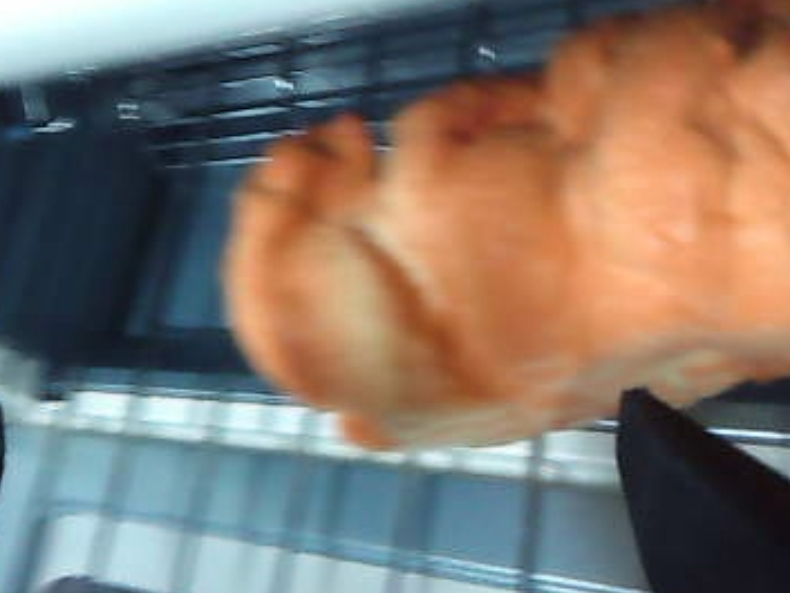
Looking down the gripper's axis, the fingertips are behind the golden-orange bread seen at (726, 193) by 1.3 cm.
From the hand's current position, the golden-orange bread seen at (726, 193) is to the right.
